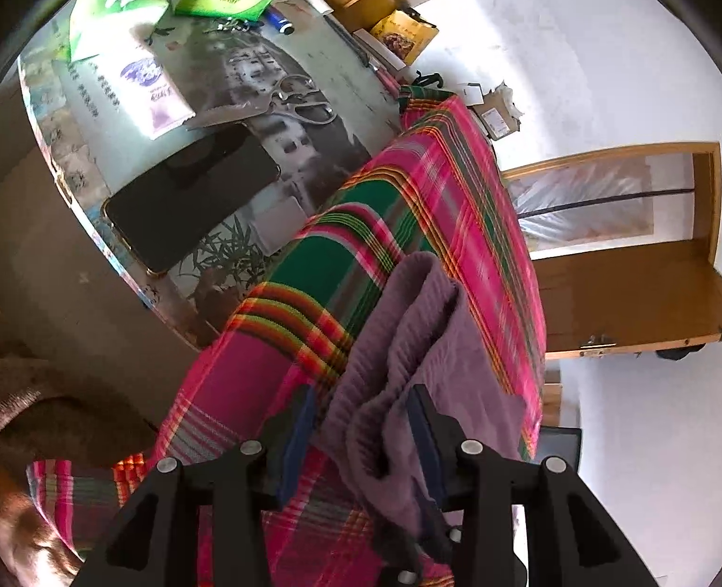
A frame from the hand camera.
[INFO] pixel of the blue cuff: Not in the image.
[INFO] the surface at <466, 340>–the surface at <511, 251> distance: 36 centimetres.
